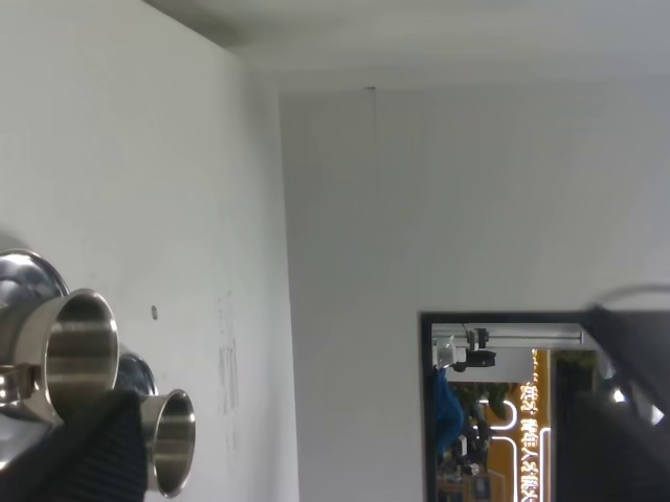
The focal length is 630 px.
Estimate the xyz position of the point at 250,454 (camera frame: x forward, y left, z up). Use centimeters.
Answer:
(69.2, 9.7, -21.6)

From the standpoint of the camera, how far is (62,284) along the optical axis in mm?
330

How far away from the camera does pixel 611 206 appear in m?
1.382

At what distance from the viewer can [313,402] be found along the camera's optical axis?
1.528 m

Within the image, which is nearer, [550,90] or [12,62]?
[12,62]

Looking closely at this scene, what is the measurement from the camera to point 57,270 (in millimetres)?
342

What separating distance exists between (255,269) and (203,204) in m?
0.180

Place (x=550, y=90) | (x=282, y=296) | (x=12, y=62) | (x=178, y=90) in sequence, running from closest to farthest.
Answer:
1. (x=12, y=62)
2. (x=178, y=90)
3. (x=282, y=296)
4. (x=550, y=90)

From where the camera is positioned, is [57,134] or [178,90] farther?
[178,90]

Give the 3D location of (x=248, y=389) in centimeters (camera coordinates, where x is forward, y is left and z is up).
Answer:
(68.7, 9.9, -14.5)

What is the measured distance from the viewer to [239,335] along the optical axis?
2.151 ft

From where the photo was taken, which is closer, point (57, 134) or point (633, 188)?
point (57, 134)

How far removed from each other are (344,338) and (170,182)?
41.51 inches

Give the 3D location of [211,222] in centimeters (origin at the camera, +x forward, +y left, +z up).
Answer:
(57.8, 11.6, 3.0)

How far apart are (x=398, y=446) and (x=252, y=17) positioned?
1112 millimetres

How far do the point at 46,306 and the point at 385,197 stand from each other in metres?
1.200

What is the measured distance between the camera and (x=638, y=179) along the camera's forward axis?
1362 millimetres

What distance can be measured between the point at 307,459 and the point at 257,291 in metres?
0.945

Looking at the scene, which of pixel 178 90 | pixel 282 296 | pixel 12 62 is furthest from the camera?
pixel 282 296

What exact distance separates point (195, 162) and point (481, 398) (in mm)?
1517

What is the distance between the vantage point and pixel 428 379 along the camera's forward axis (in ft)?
5.008

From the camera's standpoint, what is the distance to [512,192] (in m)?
1.406

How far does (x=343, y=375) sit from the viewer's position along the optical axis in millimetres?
1514
